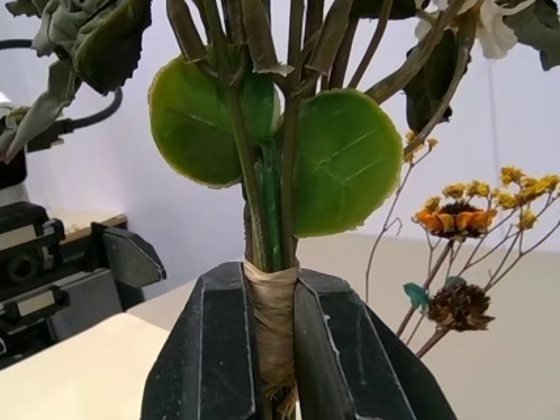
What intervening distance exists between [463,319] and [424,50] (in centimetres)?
17.3

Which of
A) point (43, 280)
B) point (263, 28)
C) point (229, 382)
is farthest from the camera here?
point (43, 280)

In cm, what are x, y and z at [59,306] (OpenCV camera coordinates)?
(-11.0, 4.9, 25.0)

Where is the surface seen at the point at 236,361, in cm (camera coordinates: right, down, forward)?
(-0.6, 2.0, 6.6)

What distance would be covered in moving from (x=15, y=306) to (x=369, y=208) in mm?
201

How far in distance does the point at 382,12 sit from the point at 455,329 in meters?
0.19

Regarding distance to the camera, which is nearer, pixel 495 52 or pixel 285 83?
pixel 285 83

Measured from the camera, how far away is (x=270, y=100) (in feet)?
0.30

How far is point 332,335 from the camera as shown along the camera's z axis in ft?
0.24

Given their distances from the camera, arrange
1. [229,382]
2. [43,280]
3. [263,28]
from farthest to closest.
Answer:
[43,280]
[263,28]
[229,382]

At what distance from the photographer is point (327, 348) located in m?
0.07

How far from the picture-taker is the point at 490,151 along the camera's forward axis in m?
0.70

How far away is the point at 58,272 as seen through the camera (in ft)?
0.83

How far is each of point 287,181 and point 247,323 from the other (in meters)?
0.03

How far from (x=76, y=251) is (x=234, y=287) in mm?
205

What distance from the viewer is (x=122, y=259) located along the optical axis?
0.26m

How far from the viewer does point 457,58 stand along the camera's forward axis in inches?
4.48

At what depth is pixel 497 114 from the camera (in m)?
0.69

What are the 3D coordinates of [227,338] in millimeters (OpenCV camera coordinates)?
(-7, 18, 71)

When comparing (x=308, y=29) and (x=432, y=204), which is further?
(x=432, y=204)

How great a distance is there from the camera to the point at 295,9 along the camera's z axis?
0.282 ft

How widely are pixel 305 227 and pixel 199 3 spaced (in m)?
0.04

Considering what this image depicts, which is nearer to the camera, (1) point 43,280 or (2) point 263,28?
(2) point 263,28
